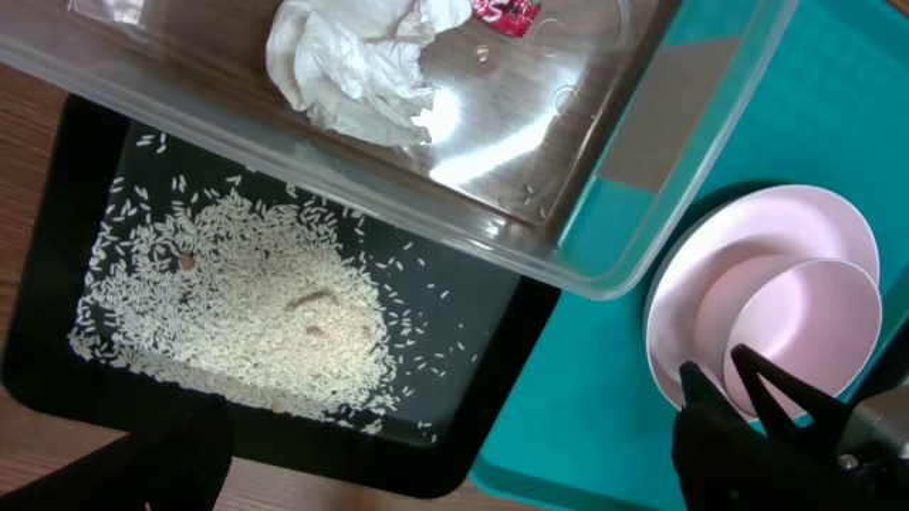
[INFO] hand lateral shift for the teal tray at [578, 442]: Right by 10 cm.
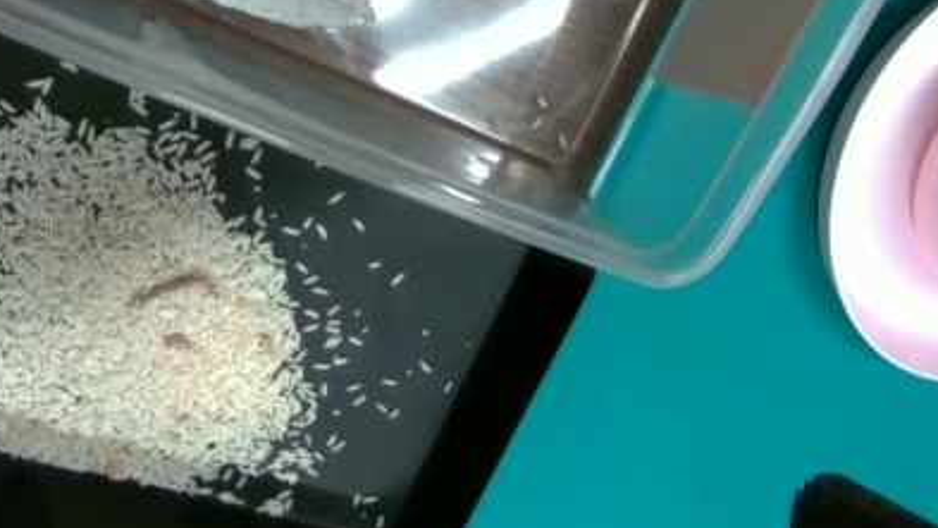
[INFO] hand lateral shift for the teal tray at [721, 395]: Right by 13 cm.
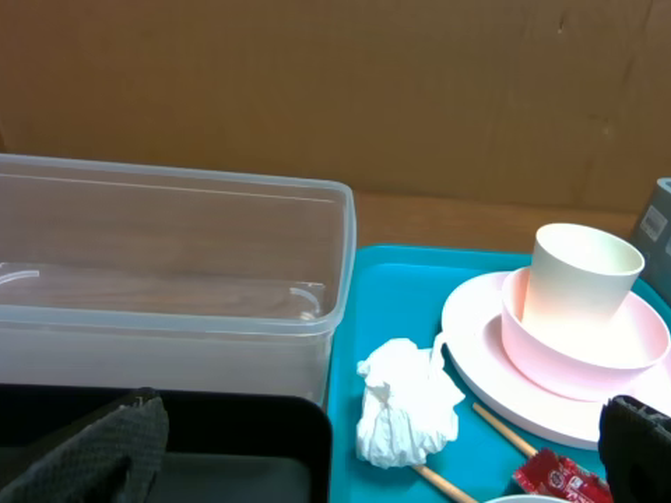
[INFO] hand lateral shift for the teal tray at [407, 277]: Right by 2 cm.
